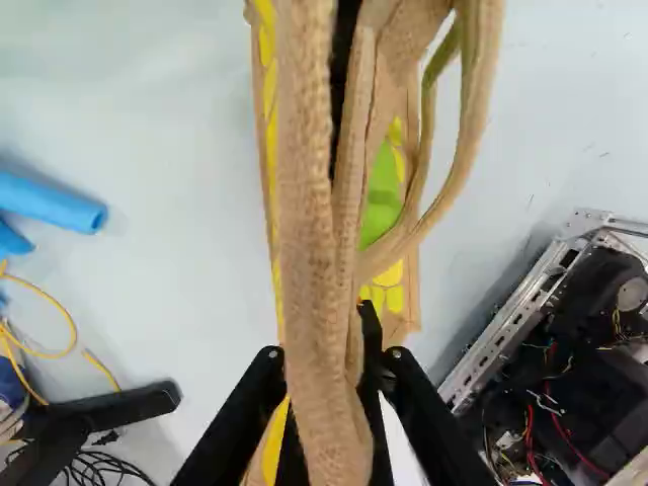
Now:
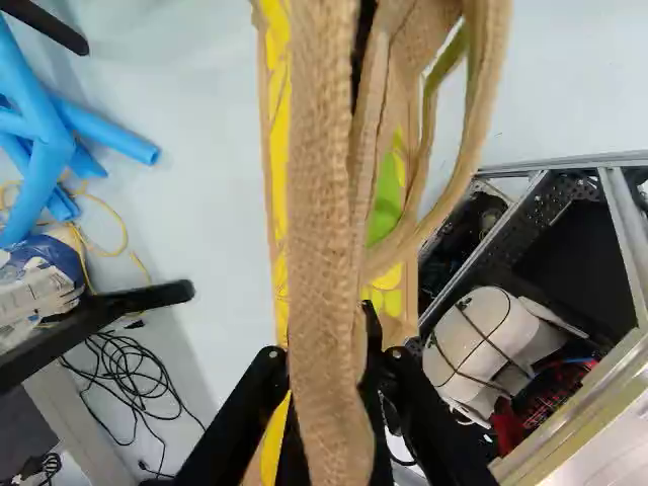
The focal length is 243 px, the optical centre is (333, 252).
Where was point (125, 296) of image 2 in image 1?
[82, 416]
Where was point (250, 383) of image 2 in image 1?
on the gripper
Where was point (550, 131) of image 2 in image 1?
out of view
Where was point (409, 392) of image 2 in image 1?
on the gripper
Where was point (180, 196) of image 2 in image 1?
[146, 271]
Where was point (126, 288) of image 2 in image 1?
[84, 395]
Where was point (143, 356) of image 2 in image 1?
[123, 473]
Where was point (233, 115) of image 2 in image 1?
[215, 147]
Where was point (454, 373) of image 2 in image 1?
out of view
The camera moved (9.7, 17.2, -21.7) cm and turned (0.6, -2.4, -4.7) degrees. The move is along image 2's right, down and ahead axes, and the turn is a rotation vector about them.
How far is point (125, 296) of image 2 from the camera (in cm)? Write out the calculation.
Match in image 1: (82, 416)
Lens distortion: too large to triangulate
Estimated depth ~ 71.6 cm
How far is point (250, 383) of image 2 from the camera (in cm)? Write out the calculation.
Match in image 1: it moves with the camera, so can't triangulate
Estimated depth ~ 10.9 cm
